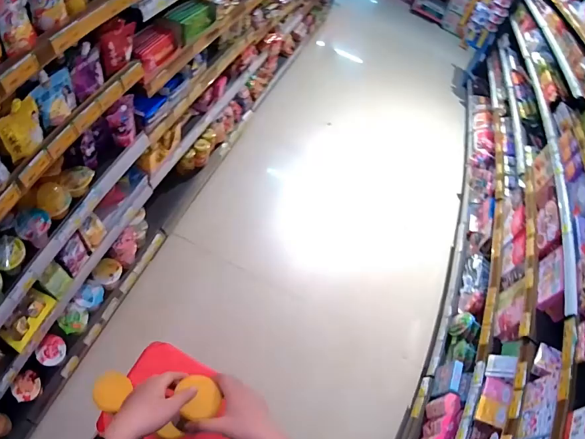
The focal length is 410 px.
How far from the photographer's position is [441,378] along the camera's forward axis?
1.453m

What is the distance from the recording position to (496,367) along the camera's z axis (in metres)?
1.277

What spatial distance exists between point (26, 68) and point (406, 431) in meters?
1.633

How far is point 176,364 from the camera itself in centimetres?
88.5

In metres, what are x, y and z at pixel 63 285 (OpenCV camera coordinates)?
(-0.649, 0.182, 1.021)

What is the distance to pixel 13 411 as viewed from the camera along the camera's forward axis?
3.134 ft

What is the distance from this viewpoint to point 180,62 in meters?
1.158

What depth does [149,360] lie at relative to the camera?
35.01 inches

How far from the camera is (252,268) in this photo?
2.237m

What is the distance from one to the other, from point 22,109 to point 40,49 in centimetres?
12.5

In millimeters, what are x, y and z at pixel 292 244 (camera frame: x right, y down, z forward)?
(1, 151, 2475)

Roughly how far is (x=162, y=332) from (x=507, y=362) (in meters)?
1.651

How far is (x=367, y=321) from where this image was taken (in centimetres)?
185.4

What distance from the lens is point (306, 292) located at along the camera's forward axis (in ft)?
6.798

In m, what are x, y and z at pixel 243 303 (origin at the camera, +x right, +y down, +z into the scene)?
(-0.254, 0.438, 2.096)
